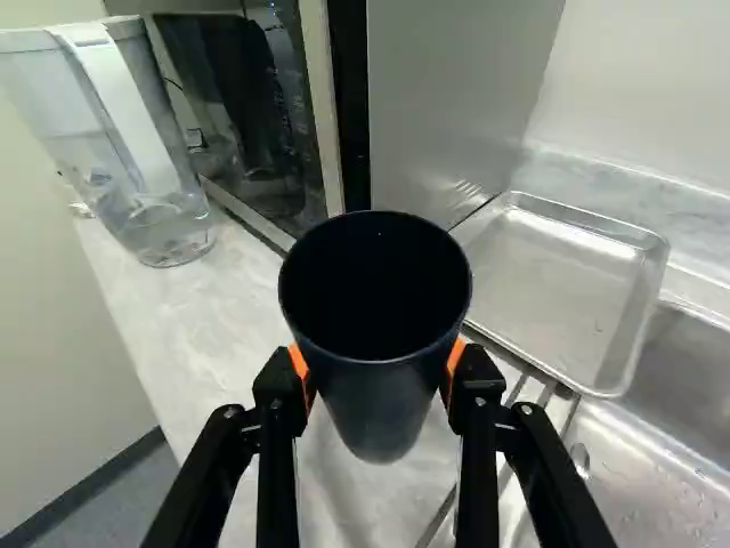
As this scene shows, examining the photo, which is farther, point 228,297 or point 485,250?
point 485,250

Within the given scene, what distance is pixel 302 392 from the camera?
13.3cm

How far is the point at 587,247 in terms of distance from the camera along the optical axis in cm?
40.3

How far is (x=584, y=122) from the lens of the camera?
41.0 cm

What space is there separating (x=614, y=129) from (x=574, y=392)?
15.58 inches

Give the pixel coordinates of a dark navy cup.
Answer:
(381,404)

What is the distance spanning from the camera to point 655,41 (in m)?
0.318

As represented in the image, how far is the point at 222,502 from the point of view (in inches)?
3.97

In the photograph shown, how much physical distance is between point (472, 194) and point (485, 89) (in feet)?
0.430

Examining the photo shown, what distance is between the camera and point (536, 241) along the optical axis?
0.416 metres

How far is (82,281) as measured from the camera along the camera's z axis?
629 mm

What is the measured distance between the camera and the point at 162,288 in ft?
1.142

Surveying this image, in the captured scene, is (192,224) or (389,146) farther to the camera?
(192,224)

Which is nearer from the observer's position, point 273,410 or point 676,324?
point 273,410

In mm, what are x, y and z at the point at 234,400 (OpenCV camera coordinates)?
(-127, 103, 243)

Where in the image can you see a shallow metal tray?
(537, 357)

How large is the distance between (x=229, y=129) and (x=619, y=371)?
0.471 m

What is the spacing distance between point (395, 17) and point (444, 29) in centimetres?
5.7

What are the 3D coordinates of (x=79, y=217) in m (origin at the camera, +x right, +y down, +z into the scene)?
(-0.528, -0.121, 0.470)
